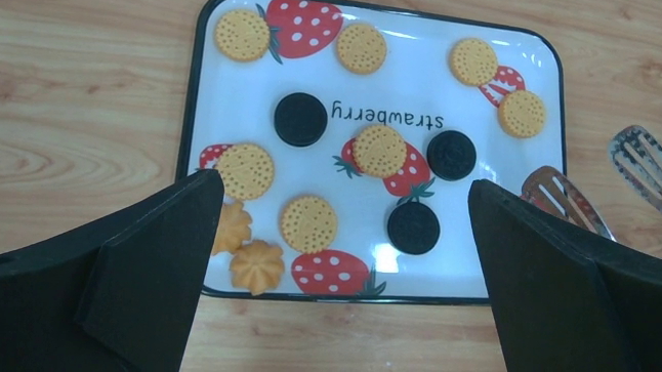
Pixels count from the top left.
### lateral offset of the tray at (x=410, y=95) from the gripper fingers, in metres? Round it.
right 0.06m

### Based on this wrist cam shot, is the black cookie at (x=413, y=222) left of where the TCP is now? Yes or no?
no

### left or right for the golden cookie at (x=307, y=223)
left

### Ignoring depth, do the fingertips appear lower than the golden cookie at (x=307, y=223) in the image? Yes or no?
no

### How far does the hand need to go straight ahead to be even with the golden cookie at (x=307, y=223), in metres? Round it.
0.10m

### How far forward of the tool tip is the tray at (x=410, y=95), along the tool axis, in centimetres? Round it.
21cm

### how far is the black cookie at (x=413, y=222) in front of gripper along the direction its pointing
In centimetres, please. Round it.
11cm

